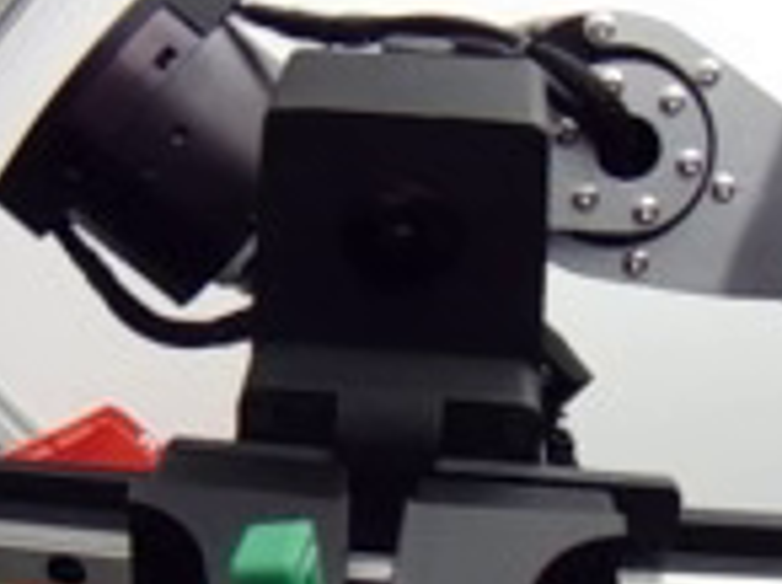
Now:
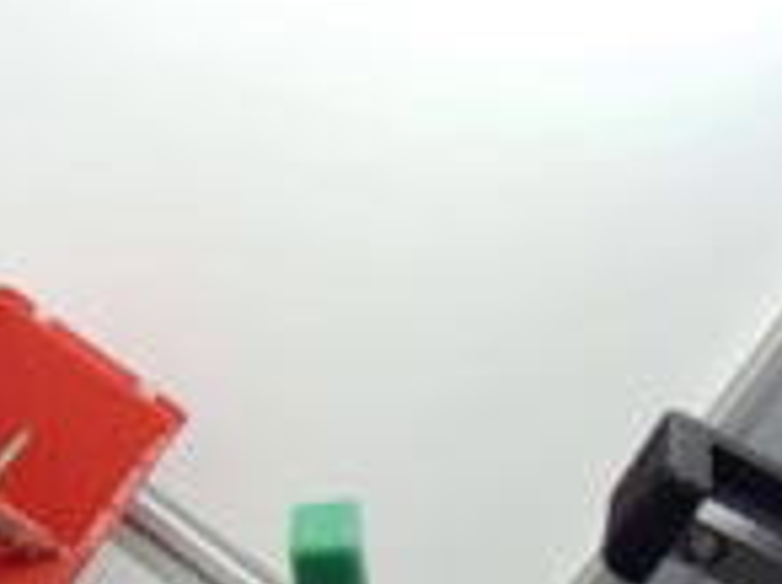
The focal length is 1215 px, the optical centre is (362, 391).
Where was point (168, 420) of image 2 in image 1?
hidden
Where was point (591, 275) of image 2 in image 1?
[715, 444]
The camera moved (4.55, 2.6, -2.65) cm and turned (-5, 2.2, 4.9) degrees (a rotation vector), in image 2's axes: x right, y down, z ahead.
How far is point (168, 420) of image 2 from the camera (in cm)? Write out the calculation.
Same point in image 1: hidden, so can't triangulate
Estimated depth ≈ 72.2 cm
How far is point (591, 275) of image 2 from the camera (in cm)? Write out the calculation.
Same point in image 1: (715, 444)
Lens distortion: too large to triangulate
Estimated depth ≈ 78.6 cm
